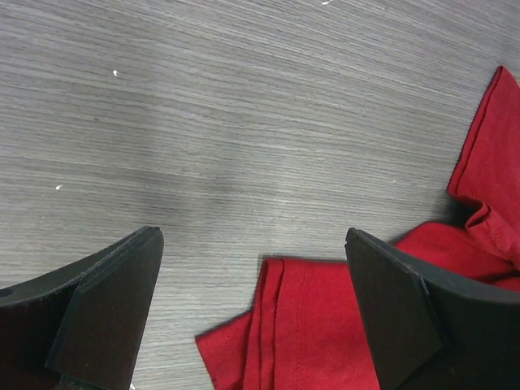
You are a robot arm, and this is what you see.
<question>Say whether the arm needs to shift left or right to align with the red cloth at pixel (301,339).</question>
<answer>Right</answer>
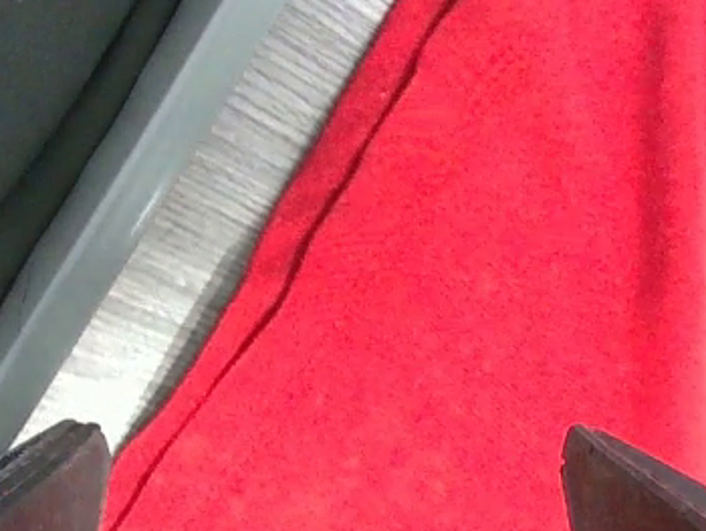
<question>Say whether the arm needs to shift left or right to align with the red cloth at pixel (642,182).</question>
<answer>Right</answer>
